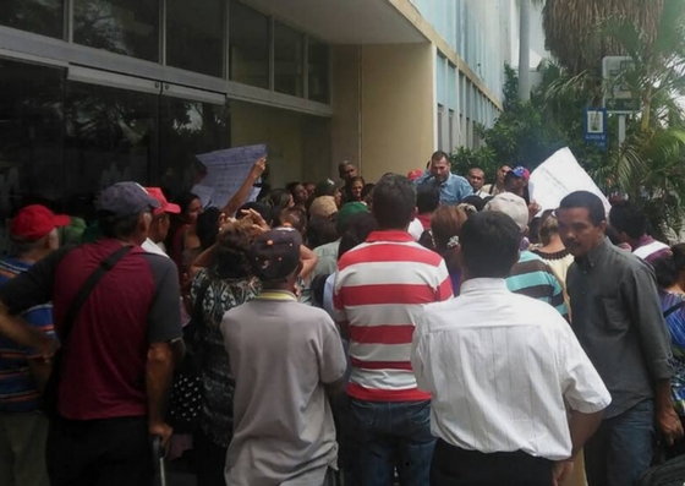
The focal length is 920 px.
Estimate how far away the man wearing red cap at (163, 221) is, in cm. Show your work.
Edge pixels: (159, 187), (154, 253)
Real size: about 33.6 cm
Size in pixels = sqrt((159 - 154)^2 + (253 - 187)^2) = 66 px
Distance from the camera = focal length * real size / size in pixels = 920 * 33.6 / 66 = 468.4 cm
